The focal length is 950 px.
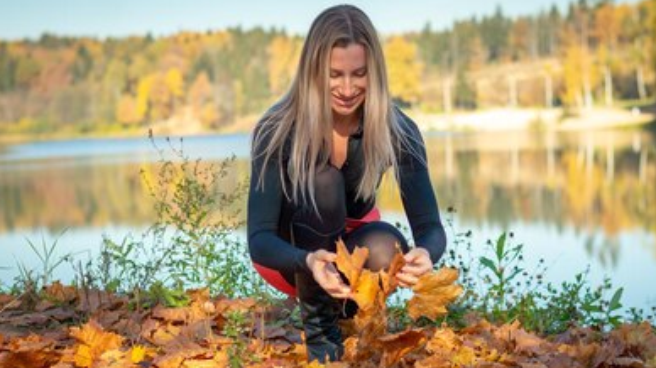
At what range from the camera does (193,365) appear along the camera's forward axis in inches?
140

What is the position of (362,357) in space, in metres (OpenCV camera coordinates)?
(0.12, 0.58, 3.18)

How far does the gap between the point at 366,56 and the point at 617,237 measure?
482 inches

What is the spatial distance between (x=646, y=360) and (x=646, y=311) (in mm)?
5877

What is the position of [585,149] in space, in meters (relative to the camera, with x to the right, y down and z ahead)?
(10.50, -1.41, 38.21)

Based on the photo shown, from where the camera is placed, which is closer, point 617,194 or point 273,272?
point 273,272

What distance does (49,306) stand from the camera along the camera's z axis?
491cm

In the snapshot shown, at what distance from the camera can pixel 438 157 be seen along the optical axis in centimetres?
3363

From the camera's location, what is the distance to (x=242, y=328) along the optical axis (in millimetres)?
4411

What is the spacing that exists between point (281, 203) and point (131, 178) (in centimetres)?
2536

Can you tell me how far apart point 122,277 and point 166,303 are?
145cm

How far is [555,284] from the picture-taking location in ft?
31.4

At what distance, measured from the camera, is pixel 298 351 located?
12.4 feet

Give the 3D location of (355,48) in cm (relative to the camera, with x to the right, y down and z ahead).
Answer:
(10, -48, 336)

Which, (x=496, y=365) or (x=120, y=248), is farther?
(x=120, y=248)

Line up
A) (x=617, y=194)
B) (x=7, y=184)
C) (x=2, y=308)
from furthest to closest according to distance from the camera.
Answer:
(x=7, y=184) → (x=617, y=194) → (x=2, y=308)

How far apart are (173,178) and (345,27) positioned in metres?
2.74

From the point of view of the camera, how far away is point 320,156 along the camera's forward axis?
3.53 meters

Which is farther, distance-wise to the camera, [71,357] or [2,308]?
[2,308]

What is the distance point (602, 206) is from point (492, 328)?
15.3m

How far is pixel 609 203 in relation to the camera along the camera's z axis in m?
19.2

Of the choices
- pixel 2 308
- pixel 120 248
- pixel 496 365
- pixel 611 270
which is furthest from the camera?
pixel 611 270

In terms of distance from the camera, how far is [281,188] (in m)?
3.51
